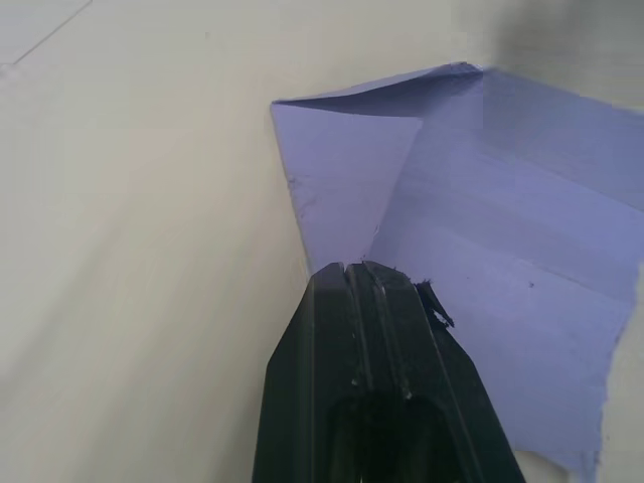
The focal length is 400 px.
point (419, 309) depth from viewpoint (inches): 2.6
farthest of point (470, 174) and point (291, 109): point (291, 109)
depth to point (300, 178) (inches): 5.3
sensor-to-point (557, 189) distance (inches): 5.3
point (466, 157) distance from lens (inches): 5.6
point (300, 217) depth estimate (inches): 5.0
